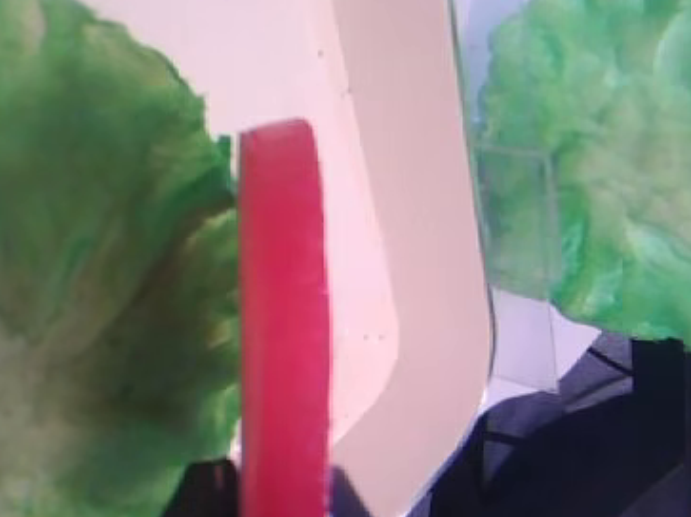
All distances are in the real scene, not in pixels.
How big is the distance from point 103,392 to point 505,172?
0.135 metres

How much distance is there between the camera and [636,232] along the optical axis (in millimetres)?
271

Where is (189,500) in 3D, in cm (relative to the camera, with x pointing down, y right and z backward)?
(2.7, -1.7, -10.2)

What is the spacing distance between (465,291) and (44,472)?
0.415ft

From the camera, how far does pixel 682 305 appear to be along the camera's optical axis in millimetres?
281

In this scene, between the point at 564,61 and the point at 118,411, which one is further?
the point at 564,61

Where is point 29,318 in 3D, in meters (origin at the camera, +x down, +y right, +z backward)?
(0.009, -0.049, -0.141)

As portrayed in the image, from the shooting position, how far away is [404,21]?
0.205 metres

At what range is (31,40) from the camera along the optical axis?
129 mm

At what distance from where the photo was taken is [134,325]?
156mm

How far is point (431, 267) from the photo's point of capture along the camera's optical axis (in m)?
0.243

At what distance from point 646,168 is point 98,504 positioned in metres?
0.170

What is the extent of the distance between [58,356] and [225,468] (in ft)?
0.152

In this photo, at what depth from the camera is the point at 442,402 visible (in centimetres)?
25.5

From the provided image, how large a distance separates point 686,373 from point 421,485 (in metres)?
0.231

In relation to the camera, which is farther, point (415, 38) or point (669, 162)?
point (669, 162)

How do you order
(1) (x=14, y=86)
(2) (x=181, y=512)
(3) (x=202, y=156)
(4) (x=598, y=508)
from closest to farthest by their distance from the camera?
(2) (x=181, y=512), (1) (x=14, y=86), (3) (x=202, y=156), (4) (x=598, y=508)

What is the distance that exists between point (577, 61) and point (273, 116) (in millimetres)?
91

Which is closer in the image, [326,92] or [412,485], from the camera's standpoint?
[326,92]

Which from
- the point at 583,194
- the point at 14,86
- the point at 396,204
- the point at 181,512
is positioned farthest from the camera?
the point at 583,194

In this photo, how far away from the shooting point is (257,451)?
0.273 feet

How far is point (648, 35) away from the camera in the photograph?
0.238m

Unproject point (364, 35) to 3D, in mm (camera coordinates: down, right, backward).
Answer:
(-49, 4, -209)
